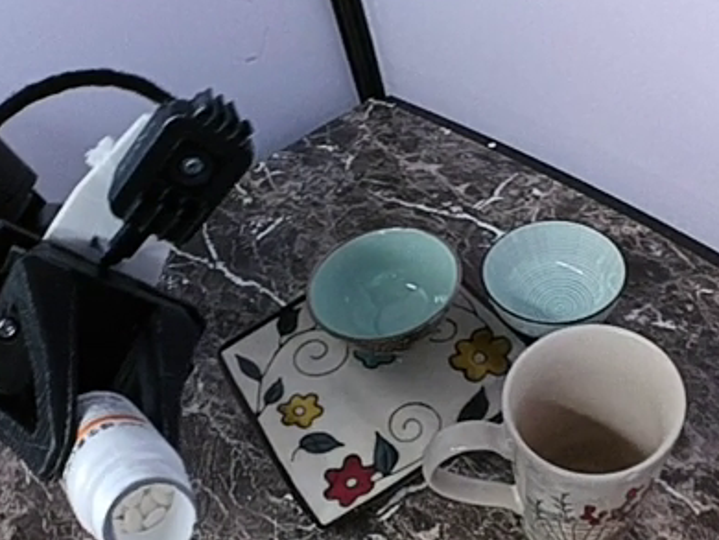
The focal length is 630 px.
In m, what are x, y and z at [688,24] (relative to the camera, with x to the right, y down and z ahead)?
(0.264, -0.197, 0.434)

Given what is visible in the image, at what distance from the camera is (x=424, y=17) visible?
0.718 metres

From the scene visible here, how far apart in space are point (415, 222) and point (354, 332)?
19.6 cm

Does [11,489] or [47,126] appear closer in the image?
[11,489]

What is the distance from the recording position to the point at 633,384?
32.1 cm

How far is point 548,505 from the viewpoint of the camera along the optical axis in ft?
0.983

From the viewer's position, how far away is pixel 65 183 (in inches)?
27.30

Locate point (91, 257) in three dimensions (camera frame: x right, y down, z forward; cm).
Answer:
(-10.7, -0.6, 23.8)

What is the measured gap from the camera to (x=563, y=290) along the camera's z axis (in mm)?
487

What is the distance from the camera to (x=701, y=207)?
1.725 feet

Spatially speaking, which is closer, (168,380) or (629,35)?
(168,380)

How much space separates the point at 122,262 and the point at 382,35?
0.665 metres

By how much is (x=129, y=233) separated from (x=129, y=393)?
0.196 ft

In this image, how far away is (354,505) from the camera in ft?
1.334

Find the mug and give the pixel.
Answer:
(590, 463)

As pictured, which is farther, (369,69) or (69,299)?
(369,69)

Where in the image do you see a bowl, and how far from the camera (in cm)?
(384,284), 51.8 cm

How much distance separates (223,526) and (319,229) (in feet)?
1.090

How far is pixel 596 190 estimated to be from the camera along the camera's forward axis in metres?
0.637
